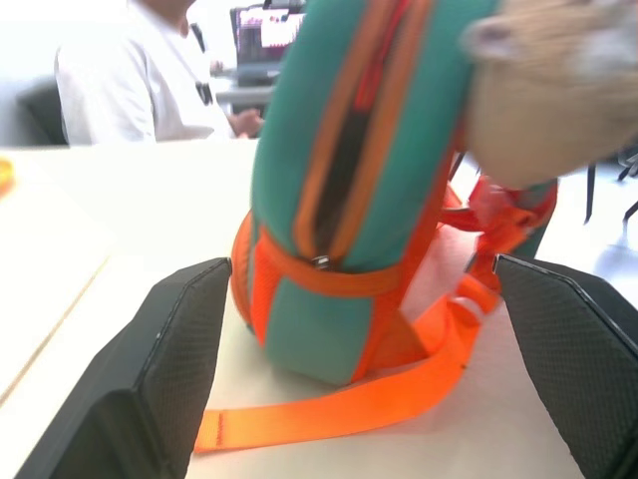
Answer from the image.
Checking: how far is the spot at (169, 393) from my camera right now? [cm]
6.4 cm
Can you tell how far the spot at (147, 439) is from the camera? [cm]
6.0 cm
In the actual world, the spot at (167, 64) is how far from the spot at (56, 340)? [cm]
72.3 cm
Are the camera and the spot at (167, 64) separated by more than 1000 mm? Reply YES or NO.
NO
